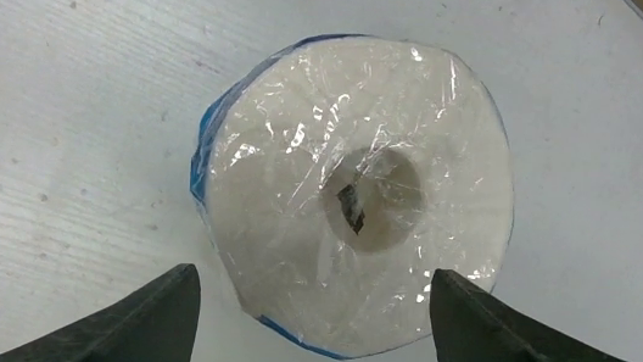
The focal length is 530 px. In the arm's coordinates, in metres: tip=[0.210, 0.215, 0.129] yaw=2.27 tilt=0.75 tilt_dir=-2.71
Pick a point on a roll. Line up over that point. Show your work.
Roll: pixel (354, 179)
Spot straight below the gripper: (307, 267)
Gap right in the picture ~ 0.015 m
Gap up in the picture ~ 0.026 m
Picture right, in the arm's axes = (cos(yaw), sin(yaw)) = (cos(2.27), sin(2.27)) = (-0.644, 0.765)
Picture up, in the arm's axes = (-sin(yaw), cos(yaw)) = (-0.765, -0.644)
Move = gap right * picture right + gap up * picture up = 0.015 * (-0.644, 0.765) + 0.026 * (-0.765, -0.644) = (-0.030, -0.005) m
Goal = tip + move = (0.210, 0.215) + (-0.030, -0.005) = (0.180, 0.210) m
Length of the move = sqrt((-0.030)**2 + (-0.005)**2) = 0.030 m
Lined up already (within 0.02 m)? 0.030 >= 0.02, so no
